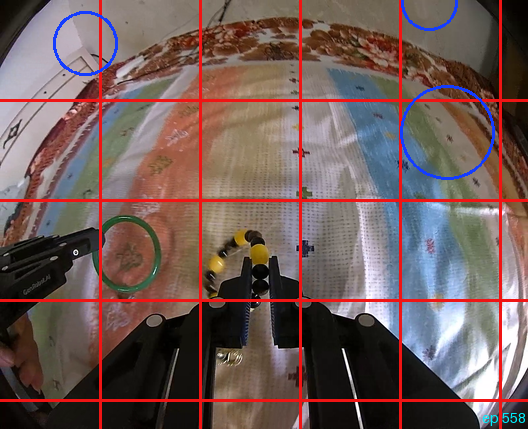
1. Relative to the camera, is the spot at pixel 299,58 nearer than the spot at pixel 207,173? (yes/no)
no
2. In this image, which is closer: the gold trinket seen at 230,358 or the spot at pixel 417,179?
the gold trinket seen at 230,358
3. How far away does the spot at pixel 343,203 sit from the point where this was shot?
around 19.2 cm
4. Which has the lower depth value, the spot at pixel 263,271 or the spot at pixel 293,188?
the spot at pixel 263,271
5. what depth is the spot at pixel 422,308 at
around 13.4 cm
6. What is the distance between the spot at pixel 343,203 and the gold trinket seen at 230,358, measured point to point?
around 17.7 cm
